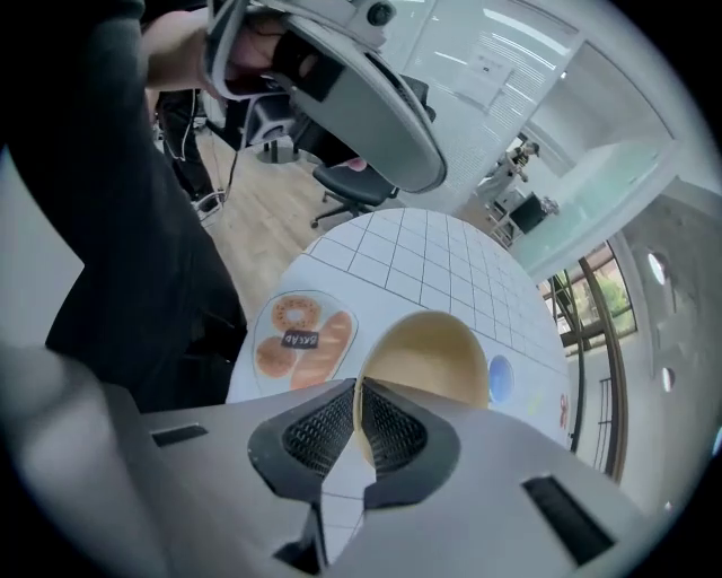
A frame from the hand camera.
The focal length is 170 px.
Query: Is it more than 3.4 inches from the camera to the bowl at [434, 353]?
Result: Yes.
Query: Need the closer of the surface at [501, 326] and the surface at [360, 331] to the camera.
Result: The surface at [360, 331].
Query: So how far away from us is the surface at [271, 261] in this picture?
Result: 41.1 inches.
Query: From this vantage point, how far off is the surface at [308, 365]?
Result: 8.0 inches.
Query: Using depth, how far is the surface at [360, 331] from the bowl at [434, 353]?
Result: 5.0 inches.
Query: Which of the surface at [500, 265] and the surface at [432, 265] is at the greater distance from the camera?
Result: The surface at [500, 265].
